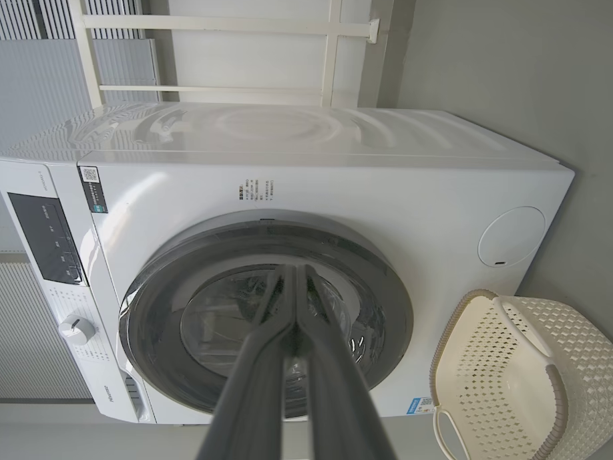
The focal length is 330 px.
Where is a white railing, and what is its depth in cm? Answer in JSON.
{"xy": [331, 28], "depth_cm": 100.5}
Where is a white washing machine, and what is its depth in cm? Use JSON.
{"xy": [171, 195], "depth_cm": 41.6}
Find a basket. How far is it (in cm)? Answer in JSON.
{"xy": [536, 391], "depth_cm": 53.9}
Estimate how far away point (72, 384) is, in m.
1.798
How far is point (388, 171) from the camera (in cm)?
41.4
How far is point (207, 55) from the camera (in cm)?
108.6
